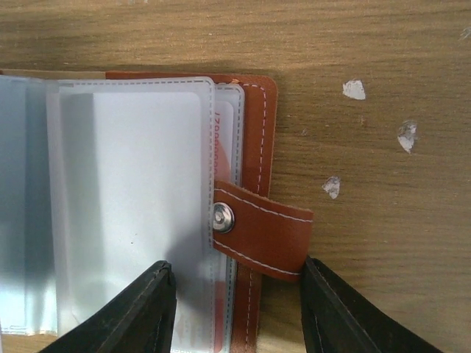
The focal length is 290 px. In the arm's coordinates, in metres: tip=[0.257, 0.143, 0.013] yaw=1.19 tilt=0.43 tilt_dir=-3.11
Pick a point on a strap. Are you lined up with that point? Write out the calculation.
Strap: pixel (268, 237)
Where the gripper would land: (238, 276)
Error right in the image: about 0.010 m
Error up in the image: about 0.017 m
Image right, in the arm's axes = (cos(yaw), sin(yaw)) = (cos(1.19), sin(1.19)) = (0.372, 0.928)
Image up, in the arm's axes = (-sin(yaw), cos(yaw)) = (-0.928, 0.372)
Move = error right * image right + error up * image up = 0.010 * (0.372, 0.928) + 0.017 * (-0.928, 0.372) = (-0.012, 0.016) m
Target = tip + move = (0.257, 0.143) + (-0.012, 0.016) = (0.245, 0.159) m
Distance to move = sqrt((-0.012)^2 + 0.016^2) = 0.02000 m
Lined up (within 0.02 m)? 0.02000 >= 0.02, so no
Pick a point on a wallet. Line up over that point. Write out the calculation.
Wallet: pixel (121, 161)
Where the gripper would land: (238, 276)
Error right in the image: about -0.037 m
Error up in the image: about 0.039 m
Image right, in the arm's axes = (cos(yaw), sin(yaw)) = (cos(1.19), sin(1.19)) = (0.372, 0.928)
Image up, in the arm's axes = (-sin(yaw), cos(yaw)) = (-0.928, 0.372)
Move = error right * image right + error up * image up = -0.037 * (0.372, 0.928) + 0.039 * (-0.928, 0.372) = (-0.050, -0.020) m
Target = tip + move = (0.257, 0.143) + (-0.050, -0.020) = (0.207, 0.123) m
Distance to move = sqrt((-0.050)^2 + (-0.020)^2) = 0.054 m
Already lined up (within 0.02 m)? 0.054 >= 0.02, so no
